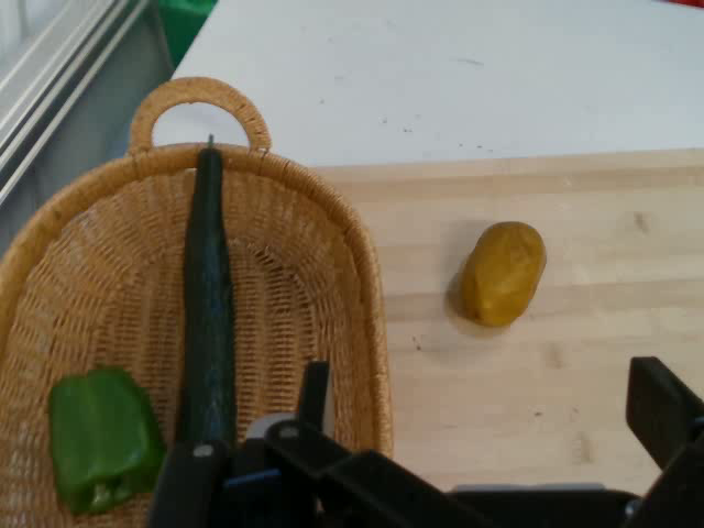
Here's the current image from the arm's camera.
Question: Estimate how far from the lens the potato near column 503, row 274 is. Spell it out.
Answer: Fifty centimetres

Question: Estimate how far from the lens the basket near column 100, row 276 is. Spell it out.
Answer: Fifty-two centimetres

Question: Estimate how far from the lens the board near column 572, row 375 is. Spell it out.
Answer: Fifty-two centimetres

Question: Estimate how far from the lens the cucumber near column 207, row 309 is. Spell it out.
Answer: Forty-five centimetres

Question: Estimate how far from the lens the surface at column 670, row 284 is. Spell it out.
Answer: Fifty-six centimetres

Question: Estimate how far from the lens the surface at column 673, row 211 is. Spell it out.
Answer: Sixty-one centimetres

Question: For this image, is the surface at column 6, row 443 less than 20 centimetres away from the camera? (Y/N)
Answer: N

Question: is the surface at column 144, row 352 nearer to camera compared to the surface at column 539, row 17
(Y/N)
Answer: Y

